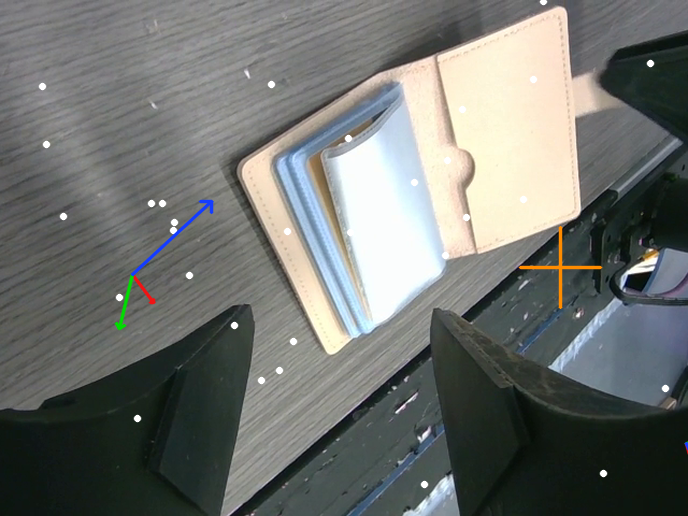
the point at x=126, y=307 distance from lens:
6 in
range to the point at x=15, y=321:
5 in
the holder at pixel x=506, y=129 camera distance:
8 in
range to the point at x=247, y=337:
6 in
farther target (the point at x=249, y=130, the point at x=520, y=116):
The point at x=520, y=116
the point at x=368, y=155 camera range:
7 in
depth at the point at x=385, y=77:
8 in
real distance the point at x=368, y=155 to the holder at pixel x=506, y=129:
3 in
